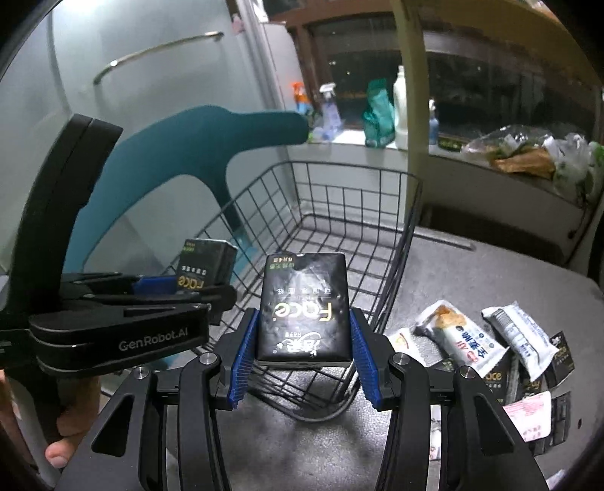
- Moving the white cracker packet near (468, 343) only sideways to close the gap with the black pack near (305, 316), does it go right or left?
A. right
B. left
- B
- Taking x to grow rightward, would the offset dx = x_centre - x_object for the white cracker packet near (468, 343) be positive or negative?
A. positive
B. negative
- B
- If the white cracker packet near (468, 343) gets picked up only if it is not closer to the camera than the black pack near (305, 316), does the white cracker packet near (468, 343) get picked up?
A. no
B. yes
- B
- If a grayscale depth render shows close things white and distant things black, which would be blacker, the black pack near (305, 316) or the white cracker packet near (468, 343)?
A. the white cracker packet
B. the black pack
- A
